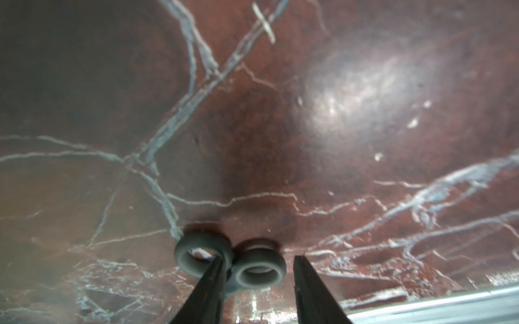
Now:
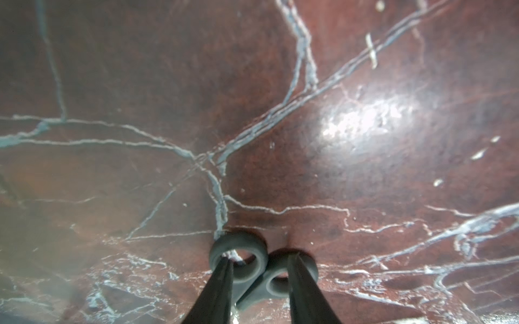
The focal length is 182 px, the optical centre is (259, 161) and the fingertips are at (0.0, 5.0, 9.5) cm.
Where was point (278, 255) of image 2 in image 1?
[242, 246]
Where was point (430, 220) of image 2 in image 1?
[381, 195]
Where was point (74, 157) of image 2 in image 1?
[5, 174]
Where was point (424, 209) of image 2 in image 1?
[371, 184]
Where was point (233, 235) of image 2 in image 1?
[192, 233]
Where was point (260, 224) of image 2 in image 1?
[211, 218]
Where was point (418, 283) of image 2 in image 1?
[386, 256]
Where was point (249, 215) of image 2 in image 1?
[198, 211]
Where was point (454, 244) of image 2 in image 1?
[412, 216]
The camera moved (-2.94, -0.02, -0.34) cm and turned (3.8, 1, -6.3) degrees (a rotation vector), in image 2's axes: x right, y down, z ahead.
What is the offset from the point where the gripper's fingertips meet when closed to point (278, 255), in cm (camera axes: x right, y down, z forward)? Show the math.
In image 1: (242, 246)
Lens distortion: small
Without the rotation = (242, 246) rotated by (-3.8, -1, 6.3) degrees = (228, 259)
Parallax in x = 228 - 278 = -50 px
Pixels from centre = 228 - 259 = -31 px
Depth = (focal length * move right - pixels from centre * move ahead) / parallax = (182 * (-2.94) - (-31) * (-0.34)) / (-50) = (-535.08 - 10.54) / (-50) = -545.62 / (-50) = 10.9 cm
Right of the camera: about 1.2 cm
Down from the camera: about 5.3 cm
From the fingertips = (right, down, depth) - fingertips = (1.2, 5.3, 10.9) - (0.0, 5.0, 9.5) = (1.2, 0.3, 1.4) cm
Would closing now pinch that exact spot? maybe
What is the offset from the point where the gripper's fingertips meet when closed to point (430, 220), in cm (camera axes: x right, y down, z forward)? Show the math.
In image 1: (381, 195)
Lens distortion: small
Without the rotation = (381, 195) rotated by (-3.8, -1, 6.3) degrees = (373, 220)
Parallax in x = 373 - 430 = -57 px
Pixels from centre = 373 - 259 = 114 px
Depth = (focal length * move right - pixels from centre * move ahead) / parallax = (182 * (-2.94) - 114 * (-0.34)) / (-57) = (-535.08 - (-38.76)) / (-57) = -496.32 / (-57) = 8.7 cm
Right of the camera = (x - centre x) * depth / focal length = (430 - 259) * 8.7 / 182 = 8.2 cm
Down from the camera = (y - centre y) * depth / focal length = (220 - 161) * 8.7 / 182 = 2.8 cm
From the fingertips = (right, down, depth) - fingertips = (8.2, 2.8, 8.7) - (0.0, 5.0, 9.5) = (8.2, -2.2, -0.8) cm
Would closing now pinch that exact spot? no
